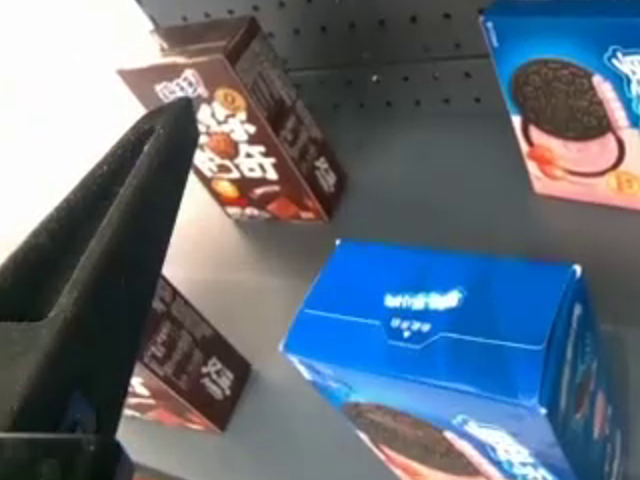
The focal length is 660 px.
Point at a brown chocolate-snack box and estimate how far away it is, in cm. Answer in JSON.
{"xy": [269, 169], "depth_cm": 44.5}
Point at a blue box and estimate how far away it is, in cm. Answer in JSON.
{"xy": [593, 27], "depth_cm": 29.7}
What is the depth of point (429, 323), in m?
0.21
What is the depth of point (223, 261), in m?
0.48
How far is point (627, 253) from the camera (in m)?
0.37
